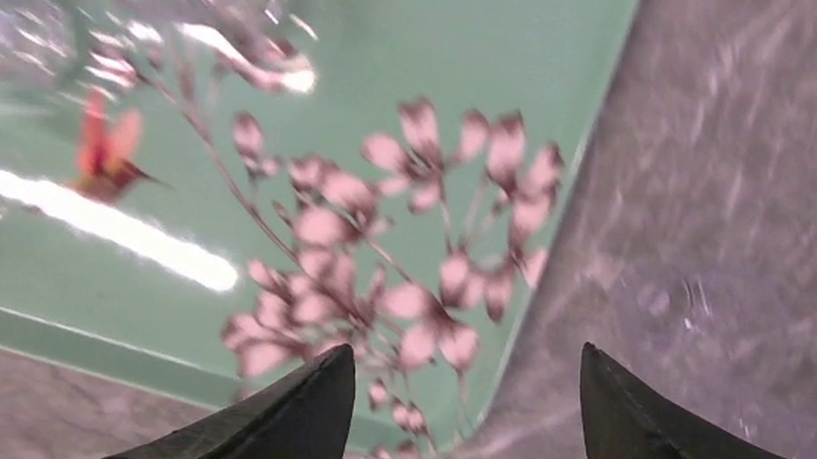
How far left or right of the fingertips is the teal flowered rectangular tray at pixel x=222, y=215 (millimeters)? Reply in plain English.
Answer: 120 millimetres to the left to line up with the teal flowered rectangular tray.
The teal flowered rectangular tray: how far in front of the fingers, along the direction the hand points (millimeters)? Reply in plain English.
Answer: Close to 120 millimetres.
